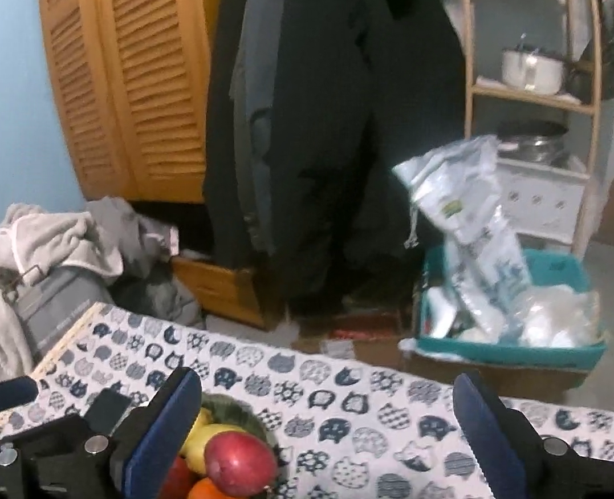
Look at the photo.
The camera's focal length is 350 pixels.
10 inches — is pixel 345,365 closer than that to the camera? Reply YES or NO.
NO.
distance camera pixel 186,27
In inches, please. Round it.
About 24 inches from the camera.
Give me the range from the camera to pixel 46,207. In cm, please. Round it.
About 100 centimetres.
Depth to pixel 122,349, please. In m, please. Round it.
Maybe 0.56 metres.
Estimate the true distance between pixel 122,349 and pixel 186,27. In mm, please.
Somewhere around 664 millimetres.
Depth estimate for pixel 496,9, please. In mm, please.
I'd say 692 millimetres.
